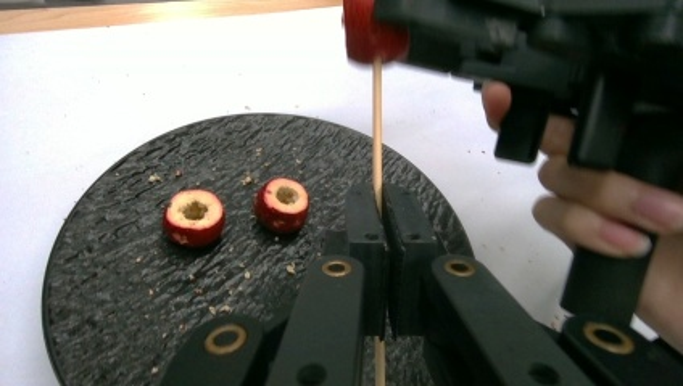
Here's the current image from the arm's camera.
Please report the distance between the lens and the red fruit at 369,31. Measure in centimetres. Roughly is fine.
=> Close to 10 cm.
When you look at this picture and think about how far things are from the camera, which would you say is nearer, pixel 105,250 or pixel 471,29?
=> Pixel 471,29 is nearer.
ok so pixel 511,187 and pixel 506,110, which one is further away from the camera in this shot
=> Farther: pixel 511,187
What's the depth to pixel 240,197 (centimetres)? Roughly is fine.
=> Roughly 21 cm from the viewpoint.
